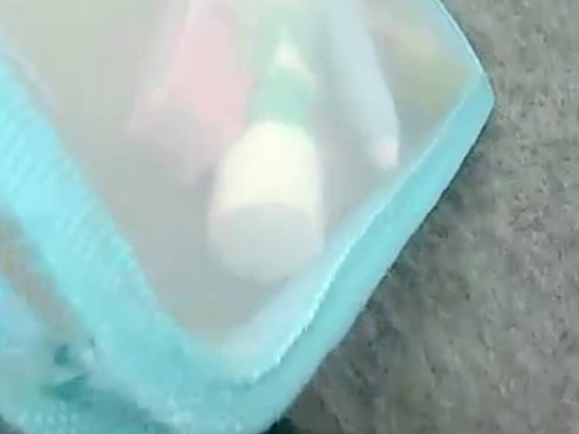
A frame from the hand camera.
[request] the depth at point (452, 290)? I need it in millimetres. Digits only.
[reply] 239
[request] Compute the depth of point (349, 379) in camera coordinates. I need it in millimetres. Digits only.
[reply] 219
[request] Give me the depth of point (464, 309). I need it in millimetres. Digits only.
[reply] 238
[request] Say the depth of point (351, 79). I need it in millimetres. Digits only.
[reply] 223
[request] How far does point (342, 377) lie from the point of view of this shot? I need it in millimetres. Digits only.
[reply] 218
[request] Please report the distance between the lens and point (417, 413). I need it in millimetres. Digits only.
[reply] 221
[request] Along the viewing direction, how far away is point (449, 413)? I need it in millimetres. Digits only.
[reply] 225
